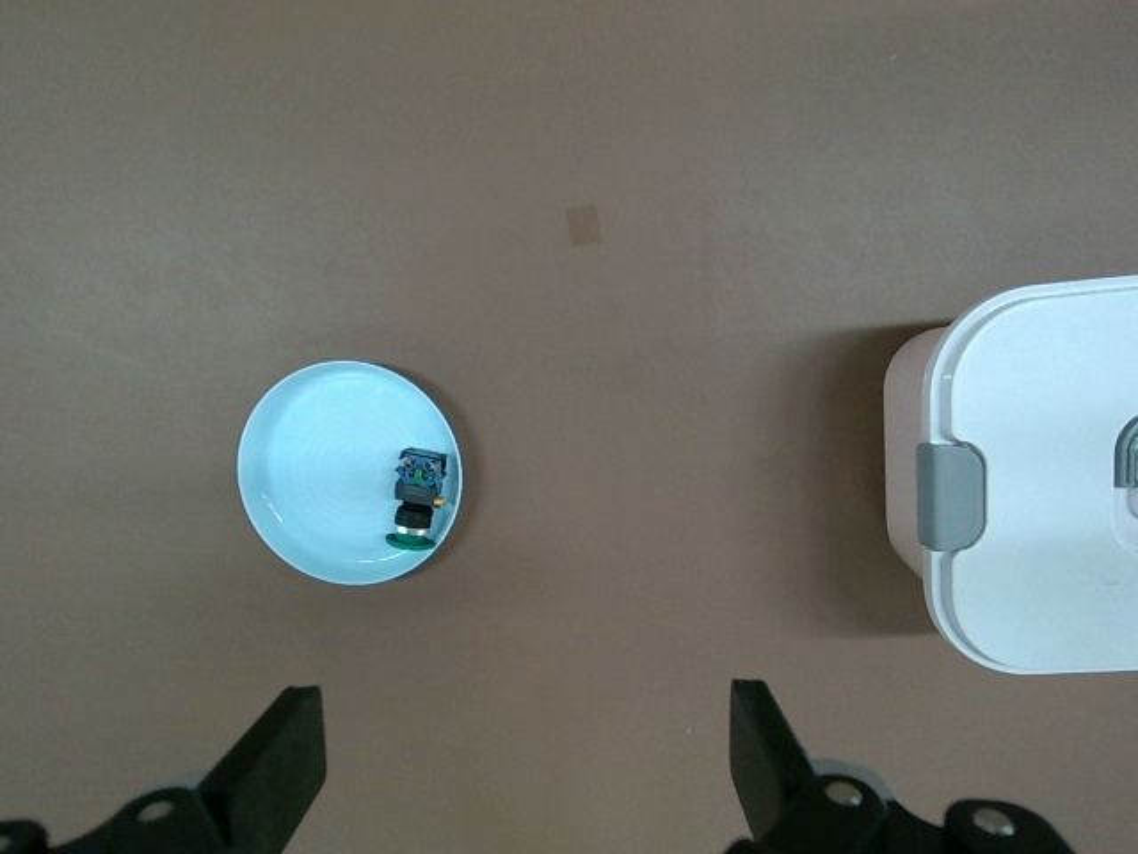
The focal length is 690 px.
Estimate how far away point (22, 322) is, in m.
0.569
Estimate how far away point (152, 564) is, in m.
0.592
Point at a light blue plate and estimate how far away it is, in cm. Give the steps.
Location: (326, 436)
Edge pixels: (350, 362), (350, 584)
Span in the image = 584 − 362 = 222 px
Real span ≈ 18.3 cm
Depth = focal length × real span / span in the image = 690 × 18.3 / 222 = 56.9 cm
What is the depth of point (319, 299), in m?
0.557
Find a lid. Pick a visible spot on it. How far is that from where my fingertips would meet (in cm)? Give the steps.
Where the fingertips would meet: at (531, 695), depth ≈ 16.4 cm
Lid: at (1028, 452), depth ≈ 39.8 cm
Forward = object depth − fingertip depth = 39.8 − 16.4 = 23.4 cm
Right of the fingertips ≈ 27.5 cm
Down from the fingertips ≈ -5.2 cm
Distance = √(forward² + right² + down²) = √(23.4² + 27.5² + (-5.2)²) = 36.5 cm
